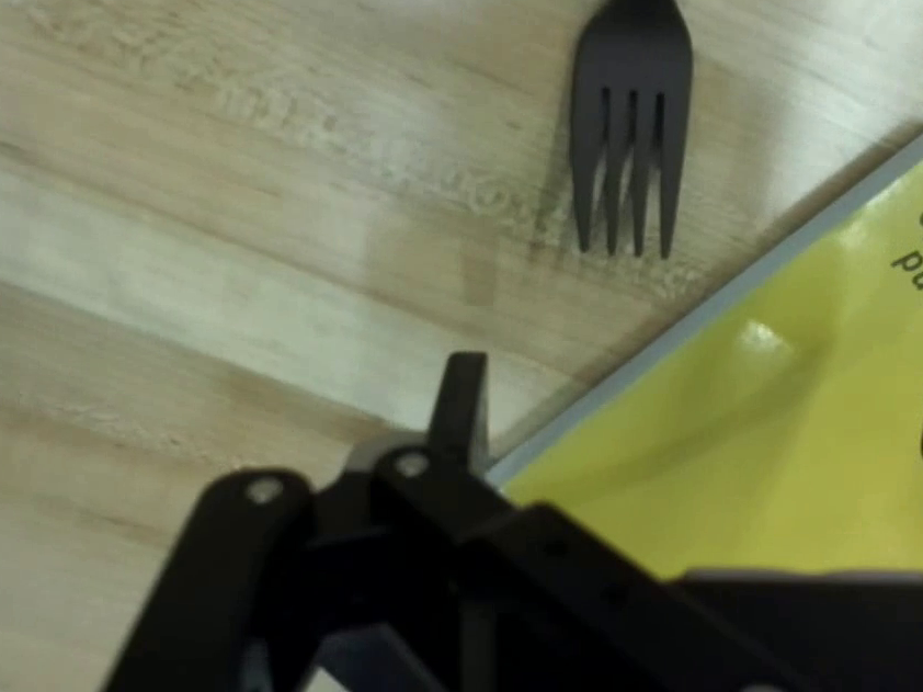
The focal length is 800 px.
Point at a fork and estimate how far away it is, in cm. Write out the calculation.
Pixel: (633, 55)
Opposite edges: (570, 75), (690, 81)
Size in the image = √((690 − 570)² + (81 − 75)²) = 120 px
True size ≈ 2.6 cm
Depth = focal length × true size ÷ size in the image = 800 × 2.6 ÷ 120 = 17.3 cm
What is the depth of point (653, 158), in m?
0.18
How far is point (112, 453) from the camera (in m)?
0.19
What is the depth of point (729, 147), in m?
0.18
